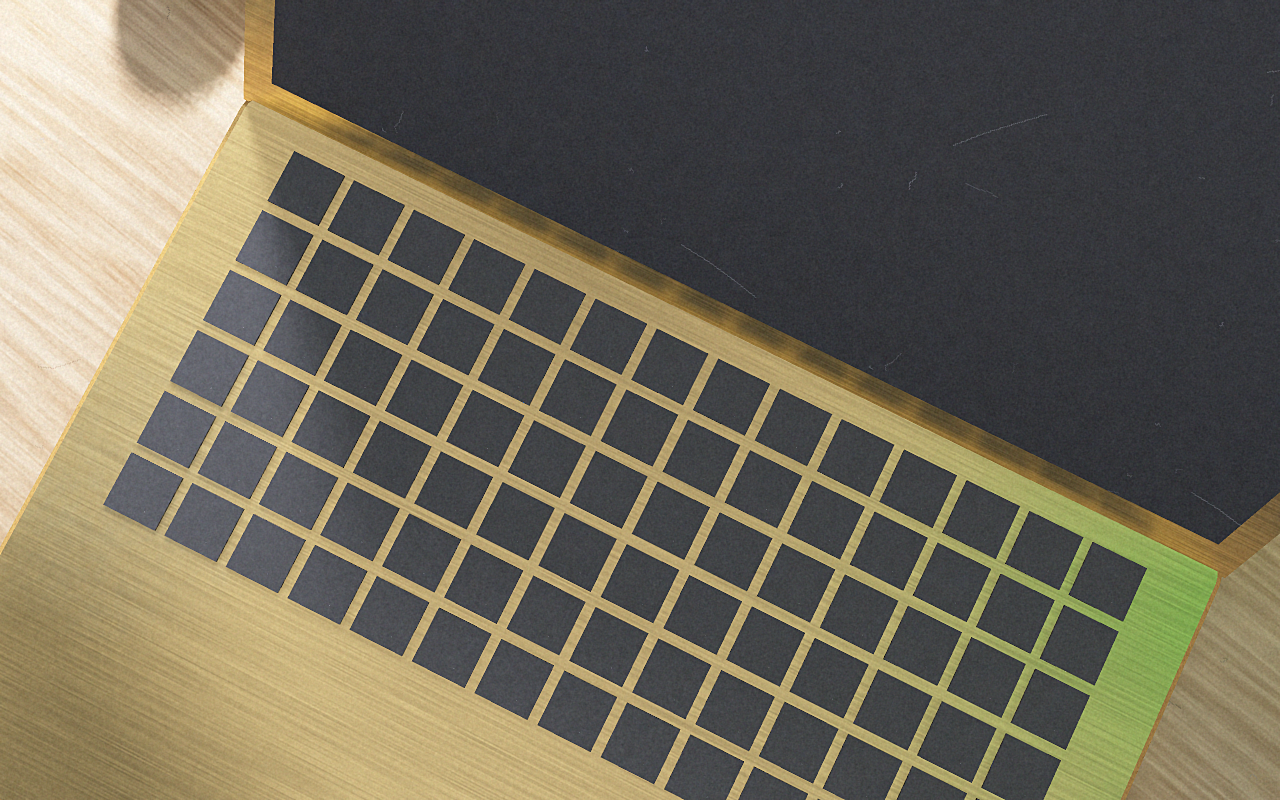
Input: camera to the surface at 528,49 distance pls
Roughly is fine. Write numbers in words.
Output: Thirty-two centimetres
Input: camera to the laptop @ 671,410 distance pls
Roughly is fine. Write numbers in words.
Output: Thirty-six centimetres
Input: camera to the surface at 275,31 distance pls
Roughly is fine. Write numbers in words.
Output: Thirty-five centimetres
